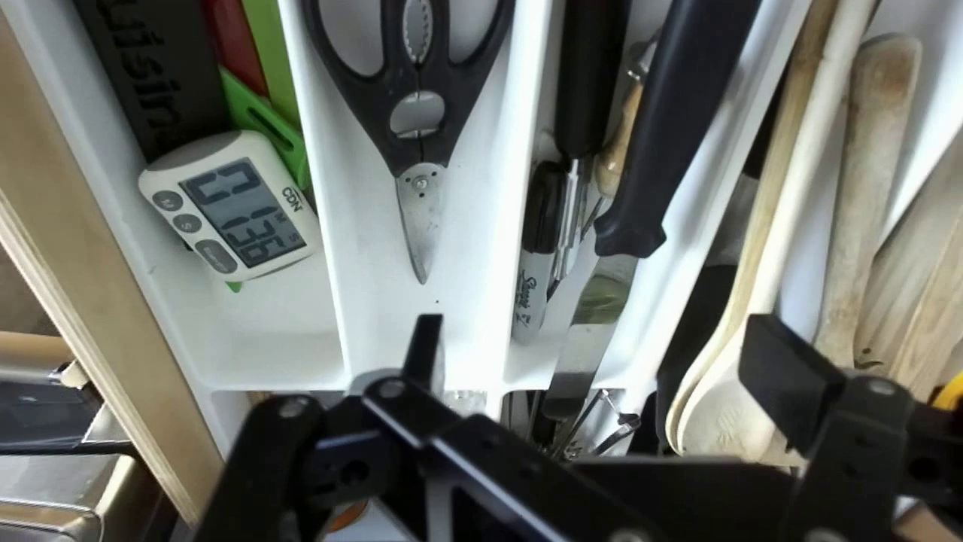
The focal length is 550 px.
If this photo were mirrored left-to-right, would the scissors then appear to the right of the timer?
no
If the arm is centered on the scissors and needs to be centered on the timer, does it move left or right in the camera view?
left
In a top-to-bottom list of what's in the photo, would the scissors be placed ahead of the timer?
yes
